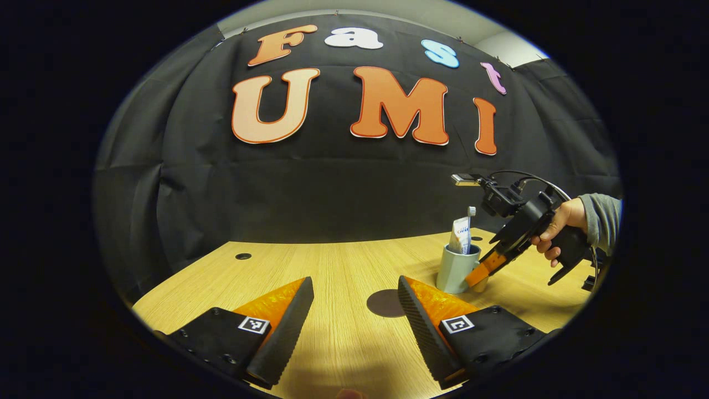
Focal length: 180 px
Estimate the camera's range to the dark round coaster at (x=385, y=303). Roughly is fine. around 29 centimeters
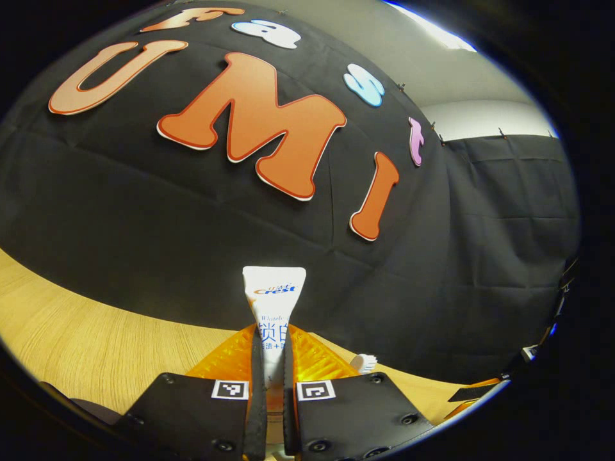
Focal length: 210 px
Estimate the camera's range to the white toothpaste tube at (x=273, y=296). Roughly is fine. around 13 centimeters
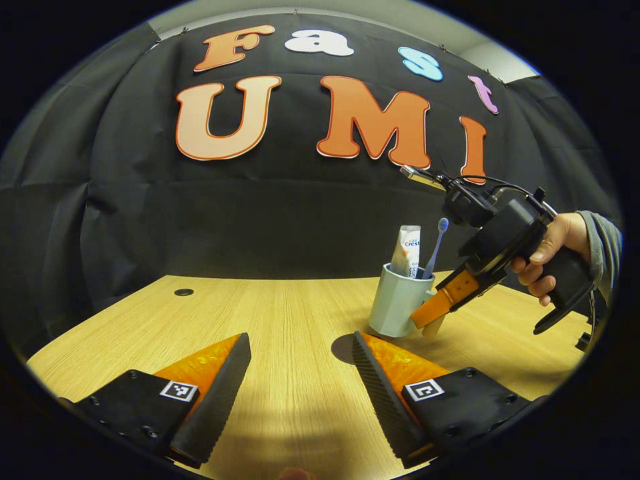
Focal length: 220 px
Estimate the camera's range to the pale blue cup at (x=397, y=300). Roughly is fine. around 30 centimeters
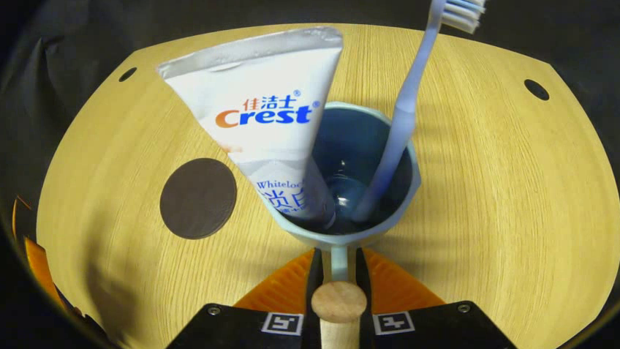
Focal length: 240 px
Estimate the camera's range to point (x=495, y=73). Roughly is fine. around 26 centimeters
